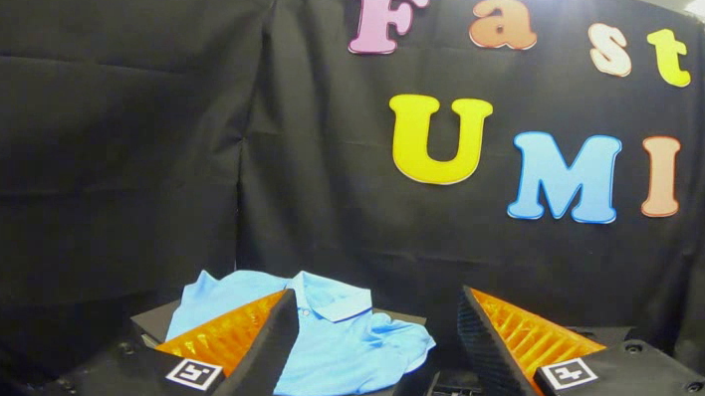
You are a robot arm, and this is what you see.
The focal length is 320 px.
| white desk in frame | No. |
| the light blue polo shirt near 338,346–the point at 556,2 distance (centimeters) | 127.9 |
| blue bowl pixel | Not in view. |
